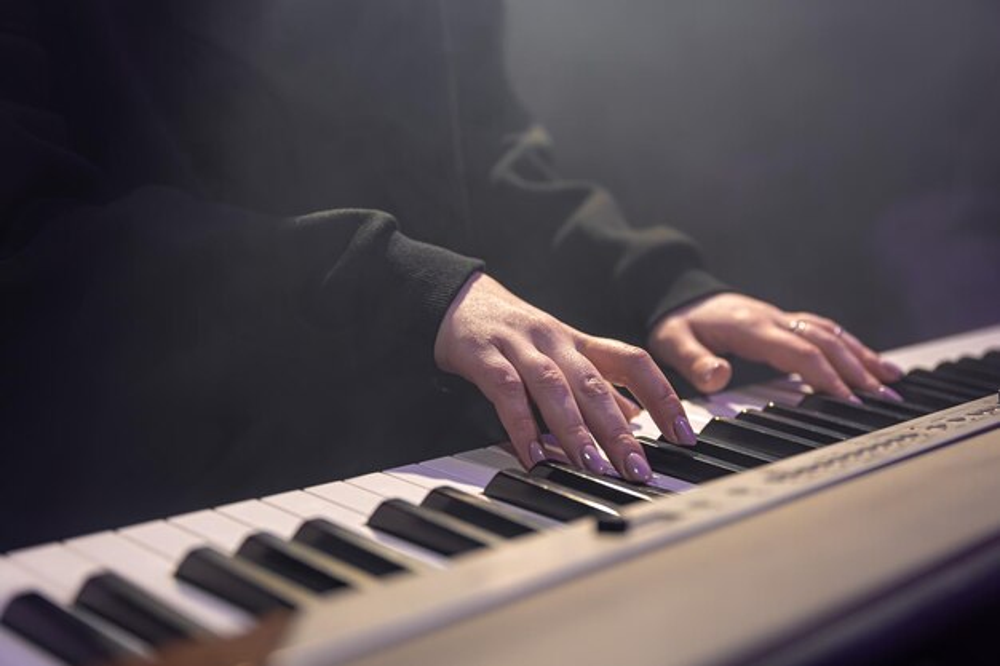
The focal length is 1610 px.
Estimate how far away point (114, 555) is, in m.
0.735
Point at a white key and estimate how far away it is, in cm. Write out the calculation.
Pixel: (349, 521)
Opposite edges: (264, 497), (446, 562)
Apparent span = sqrt((446 - 264)**2 + (562 - 497)**2) = 193 px
Actual span ~ 9.7 cm
Depth = focal length * actual span / apparent span = 1610 * 9.7 / 193 = 80.9 cm
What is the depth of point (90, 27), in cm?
104.5
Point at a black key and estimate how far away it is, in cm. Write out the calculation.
Pixel: (545, 497)
Opposite edges: (489, 483), (617, 515)
Apparent span = sqrt((617 - 489)**2 + (515 - 483)**2) = 132 px
Actual span ~ 6.7 cm
Depth = focal length * actual span / apparent span = 1610 * 6.7 / 132 = 81.7 cm
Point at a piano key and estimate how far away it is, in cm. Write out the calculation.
Pixel: (157, 574)
Opposite edges: (72, 539), (248, 626)
Apparent span = sqrt((248 - 72)**2 + (626 - 539)**2) = 196 px
Actual span ~ 8.8 cm
Depth = focal length * actual span / apparent span = 1610 * 8.8 / 196 = 72.3 cm
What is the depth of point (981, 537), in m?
0.700
